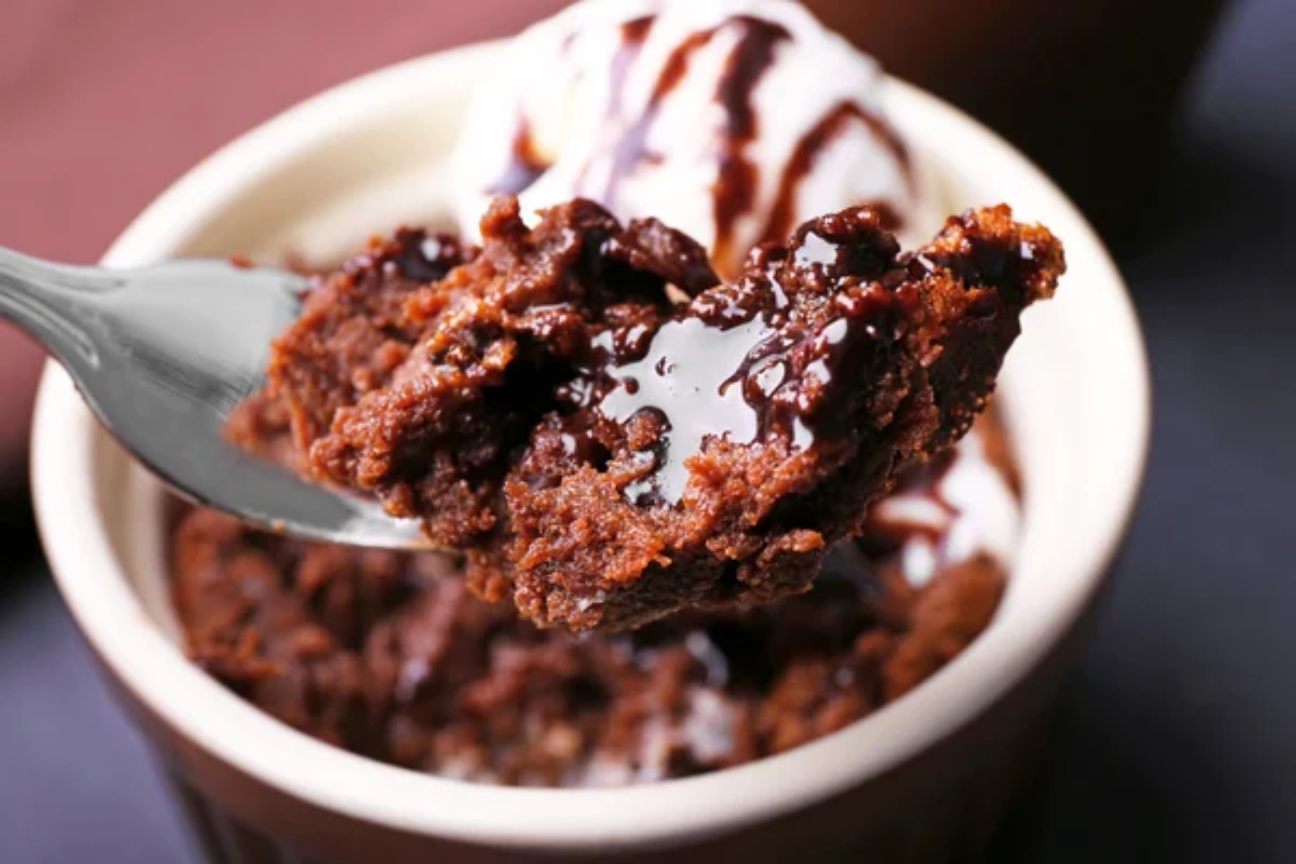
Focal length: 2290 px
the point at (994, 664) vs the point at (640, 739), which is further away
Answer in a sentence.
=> For the point at (994, 664) versus the point at (640, 739), the deeper object is the point at (640, 739).
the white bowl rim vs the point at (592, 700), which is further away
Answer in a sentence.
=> For the white bowl rim versus the point at (592, 700), the deeper object is the point at (592, 700).
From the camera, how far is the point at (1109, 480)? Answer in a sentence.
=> Measured from the camera, the point at (1109, 480) is 7.7 inches away.
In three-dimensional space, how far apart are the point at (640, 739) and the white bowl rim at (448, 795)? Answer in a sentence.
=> The distance separating the point at (640, 739) and the white bowl rim at (448, 795) is roughly 1.4 inches.
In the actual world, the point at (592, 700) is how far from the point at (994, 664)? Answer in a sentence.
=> As the crow flies, the point at (592, 700) to the point at (994, 664) is 1.9 inches.
